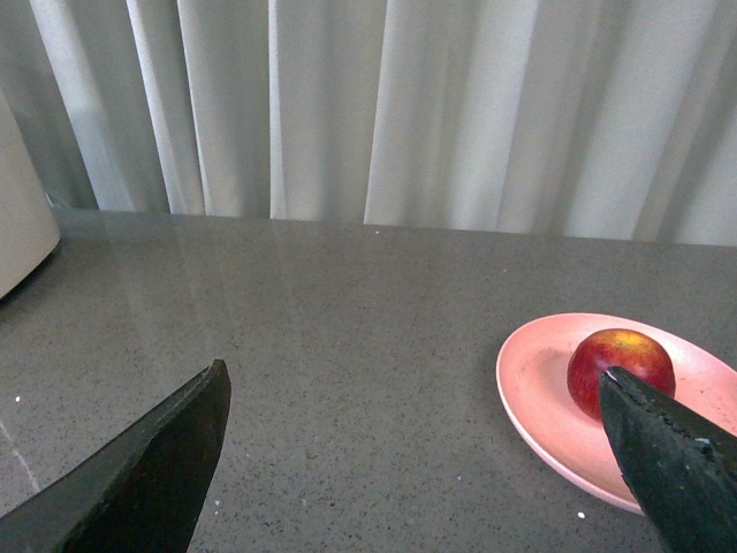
Query: How far must I translate sideways so my jaws align with the apple seen at (x=625, y=348)?
Result: Right: 20.0cm.
Query: Where does the plate seen at (x=569, y=440) sit, left or right, with respect to the gripper?
Result: Right.
Query: how far do I still have to push forward to be even with the apple seen at (x=625, y=348)
Result: Approx. 21.6cm.
